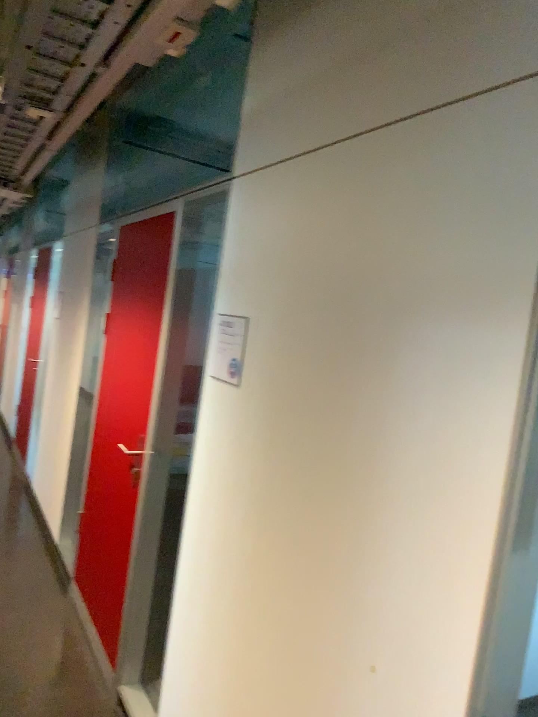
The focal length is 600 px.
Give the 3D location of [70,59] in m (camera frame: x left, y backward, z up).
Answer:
(0.53, -1.59, 0.78)

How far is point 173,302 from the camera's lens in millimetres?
2463

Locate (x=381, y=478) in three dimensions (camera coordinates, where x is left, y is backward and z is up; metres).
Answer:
(-0.22, -1.17, -0.25)

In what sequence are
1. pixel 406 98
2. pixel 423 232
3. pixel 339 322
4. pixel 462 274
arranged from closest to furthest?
pixel 462 274, pixel 423 232, pixel 406 98, pixel 339 322

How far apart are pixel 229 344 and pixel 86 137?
2.73 m

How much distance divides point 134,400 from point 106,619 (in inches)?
39.5

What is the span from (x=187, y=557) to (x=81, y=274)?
8.66ft

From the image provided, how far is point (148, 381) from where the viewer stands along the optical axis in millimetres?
2469

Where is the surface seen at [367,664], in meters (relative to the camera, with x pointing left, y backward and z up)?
(-0.19, -1.16, -0.61)

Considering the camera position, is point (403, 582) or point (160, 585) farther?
point (160, 585)

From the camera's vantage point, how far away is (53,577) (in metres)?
3.53

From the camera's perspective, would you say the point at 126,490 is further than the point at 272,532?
Yes

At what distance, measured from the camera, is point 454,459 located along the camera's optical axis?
1033mm

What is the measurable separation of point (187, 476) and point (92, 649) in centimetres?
136

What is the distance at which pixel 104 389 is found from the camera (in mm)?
3072

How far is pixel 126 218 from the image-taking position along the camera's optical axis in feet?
9.68

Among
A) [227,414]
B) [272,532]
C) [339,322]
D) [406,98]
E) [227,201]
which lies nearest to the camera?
[406,98]

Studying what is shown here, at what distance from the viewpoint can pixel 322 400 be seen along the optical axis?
1370 mm

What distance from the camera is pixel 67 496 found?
3529mm

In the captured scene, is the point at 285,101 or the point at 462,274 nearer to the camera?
the point at 462,274

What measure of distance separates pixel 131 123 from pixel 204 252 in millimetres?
1966

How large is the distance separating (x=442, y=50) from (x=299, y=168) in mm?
504

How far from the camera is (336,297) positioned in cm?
137
